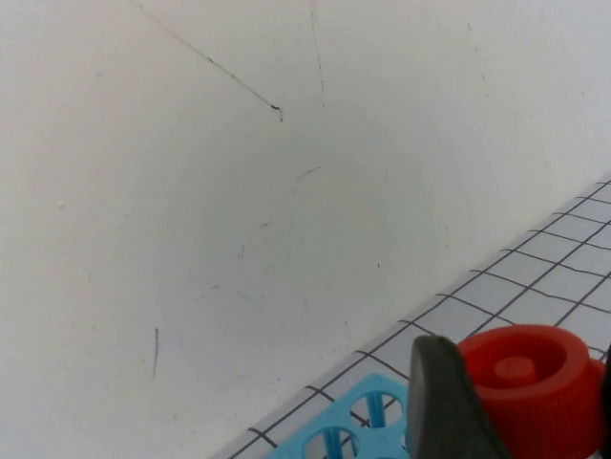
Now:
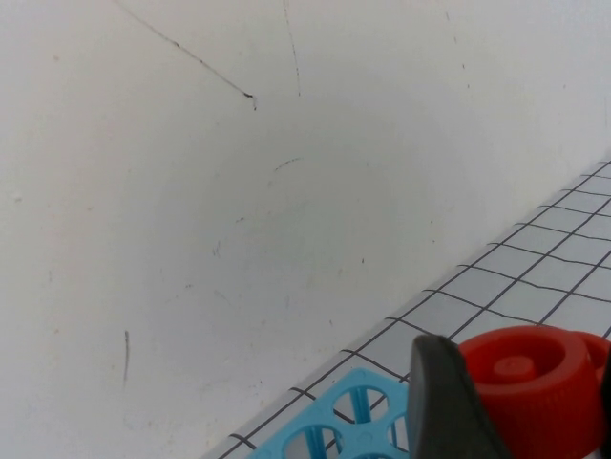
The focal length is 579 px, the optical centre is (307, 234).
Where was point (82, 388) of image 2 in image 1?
[114, 382]
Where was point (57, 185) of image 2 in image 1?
[97, 193]
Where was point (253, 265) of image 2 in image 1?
[275, 269]
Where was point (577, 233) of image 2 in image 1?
[588, 243]
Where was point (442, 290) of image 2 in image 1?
[454, 295]
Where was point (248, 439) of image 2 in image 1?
[266, 434]
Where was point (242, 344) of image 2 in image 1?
[261, 344]
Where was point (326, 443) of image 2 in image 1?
[341, 441]
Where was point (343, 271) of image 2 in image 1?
[359, 275]
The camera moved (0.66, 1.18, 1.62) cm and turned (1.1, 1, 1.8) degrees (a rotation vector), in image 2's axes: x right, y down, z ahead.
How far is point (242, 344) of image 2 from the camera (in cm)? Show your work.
In image 1: (261, 344)
Lens distortion: small
With the camera's turn undone = (261, 344) rotated by (-1.1, -1, -1.8) degrees = (254, 357)
Parallax in y = 357 - 344 = 13 px
Pixels from centre = 357 - 234 = 123 px
Depth = (focal length × move down - pixels from centre × move ahead) / parallax = (579 × 1.18 - 123 × 1.62) / 13 = (683.22 - 199.26) / 13 = 483.96 / 13 = 37.2 cm
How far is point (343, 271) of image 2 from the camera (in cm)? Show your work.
In image 1: (359, 275)
Lens distortion: small
With the camera's turn undone = (359, 275) rotated by (-1.1, -1, -1.8) degrees = (350, 285)
Parallax in y = 285 - 271 = 14 px
Pixels from centre = 285 - 234 = 51 px
Depth = (focal length × move down - pixels from centre × move ahead) / parallax = (579 × 1.18 - 51 × 1.62) / 14 = (683.22 - 82.62) / 14 = 600.6 / 14 = 42.9 cm
